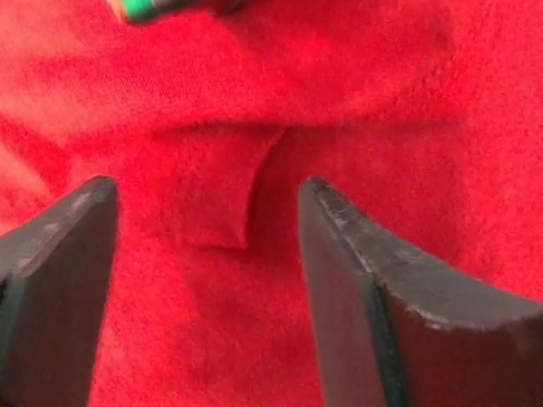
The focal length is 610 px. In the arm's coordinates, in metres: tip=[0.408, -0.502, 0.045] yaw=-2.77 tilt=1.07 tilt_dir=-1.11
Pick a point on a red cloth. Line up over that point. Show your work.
Red cloth: pixel (536, 50)
Where the gripper would land: (217, 189)
Offset right in the image ≈ 0.085 m
Offset up in the image ≈ 0.034 m
Image right, in the arm's axes = (cos(yaw), sin(yaw)) = (cos(-2.77), sin(-2.77)) = (-0.932, -0.363)
Image up, in the arm's axes = (-sin(yaw), cos(yaw)) = (0.363, -0.932)
Move = offset right × image right + offset up × image up = 0.085 × (-0.932, -0.363) + 0.034 × (0.363, -0.932) = (-0.067, -0.063) m
New position = tip + move = (0.408, -0.502) + (-0.067, -0.063) = (0.341, -0.565) m
Distance to move = √((-0.067)² + (-0.063)²) = 0.092 m
Lined up before moving (within 0.02 m)? 0.092 ≥ 0.02, so no
